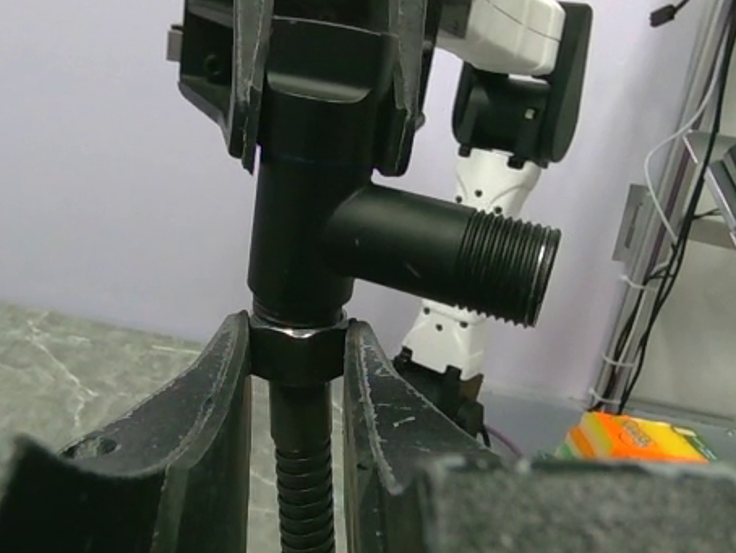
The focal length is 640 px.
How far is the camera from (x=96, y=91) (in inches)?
32.64

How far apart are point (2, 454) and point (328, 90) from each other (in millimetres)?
95

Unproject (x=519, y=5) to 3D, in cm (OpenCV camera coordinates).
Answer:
(10.1, -18.2, 42.4)

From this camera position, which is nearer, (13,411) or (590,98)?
(13,411)

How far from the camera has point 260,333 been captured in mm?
131

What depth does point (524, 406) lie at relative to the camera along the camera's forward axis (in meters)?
0.86

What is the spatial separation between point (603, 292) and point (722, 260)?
0.19 meters

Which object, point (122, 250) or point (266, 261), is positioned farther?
point (122, 250)

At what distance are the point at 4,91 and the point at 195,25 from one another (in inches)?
32.47

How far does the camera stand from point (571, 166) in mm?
836

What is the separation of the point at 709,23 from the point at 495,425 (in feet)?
1.75

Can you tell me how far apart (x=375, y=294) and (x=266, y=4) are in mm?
760

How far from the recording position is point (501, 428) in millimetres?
792

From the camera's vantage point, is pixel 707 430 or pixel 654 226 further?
pixel 707 430

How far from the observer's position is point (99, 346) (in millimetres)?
815

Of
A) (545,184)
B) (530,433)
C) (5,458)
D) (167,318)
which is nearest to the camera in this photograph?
(5,458)

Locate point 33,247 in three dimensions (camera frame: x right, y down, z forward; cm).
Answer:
(-49.2, -4.3, 90.1)

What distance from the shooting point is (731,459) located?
829 mm

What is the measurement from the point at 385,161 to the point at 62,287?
2.986 ft

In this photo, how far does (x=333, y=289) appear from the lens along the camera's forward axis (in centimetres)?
12.7

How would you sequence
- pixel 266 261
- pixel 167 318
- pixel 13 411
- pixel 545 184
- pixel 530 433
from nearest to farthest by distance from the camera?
pixel 266 261 < pixel 13 411 < pixel 530 433 < pixel 545 184 < pixel 167 318

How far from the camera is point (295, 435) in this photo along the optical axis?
0.269 ft

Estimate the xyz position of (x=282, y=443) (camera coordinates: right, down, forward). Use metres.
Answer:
(-0.011, 0.020, 0.078)
